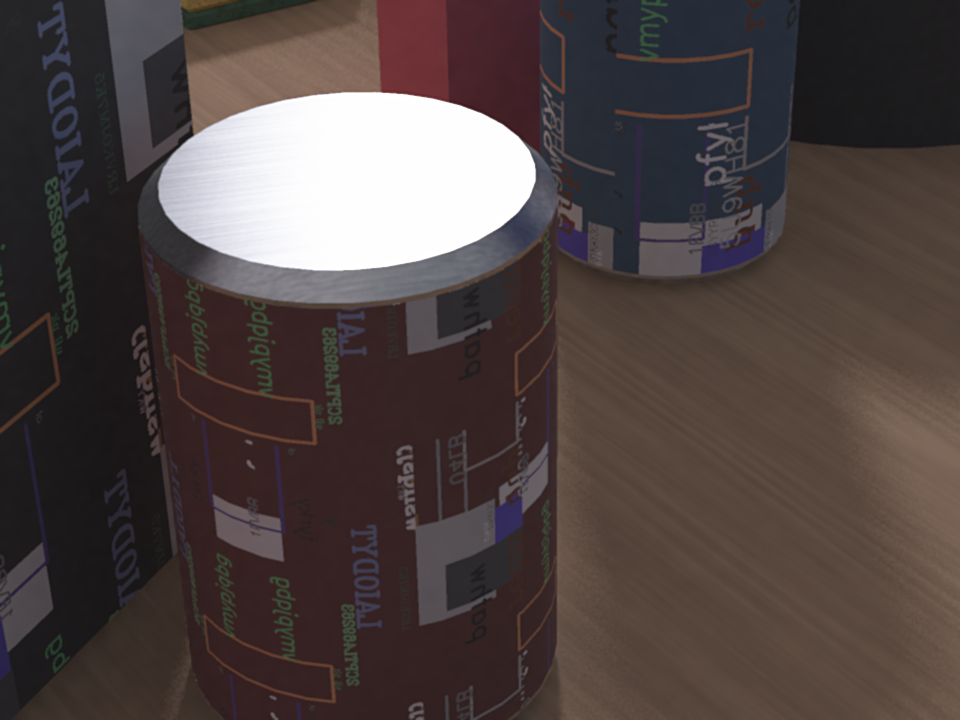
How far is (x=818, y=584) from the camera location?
44.5 cm

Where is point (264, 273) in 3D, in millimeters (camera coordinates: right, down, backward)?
(-35, -14, -343)

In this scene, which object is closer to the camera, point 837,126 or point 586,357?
point 586,357

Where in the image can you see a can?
(359, 407)

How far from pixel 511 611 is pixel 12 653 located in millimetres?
99

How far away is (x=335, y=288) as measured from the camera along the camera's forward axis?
1.119ft

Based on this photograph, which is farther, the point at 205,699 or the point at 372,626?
the point at 205,699

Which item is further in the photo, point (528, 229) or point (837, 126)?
point (837, 126)

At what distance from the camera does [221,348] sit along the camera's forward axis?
35.2 cm

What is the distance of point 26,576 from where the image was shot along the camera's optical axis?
15.99 inches

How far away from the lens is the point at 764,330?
530mm

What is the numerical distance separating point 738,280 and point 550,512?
172 millimetres

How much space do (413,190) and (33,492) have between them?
0.326ft

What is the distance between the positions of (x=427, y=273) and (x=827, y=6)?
28.3cm

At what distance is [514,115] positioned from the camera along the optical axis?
1.945ft

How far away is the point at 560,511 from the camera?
468 millimetres

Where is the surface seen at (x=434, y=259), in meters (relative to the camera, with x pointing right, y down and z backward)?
(-0.007, -0.016, -0.345)

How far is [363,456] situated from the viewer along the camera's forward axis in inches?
14.05
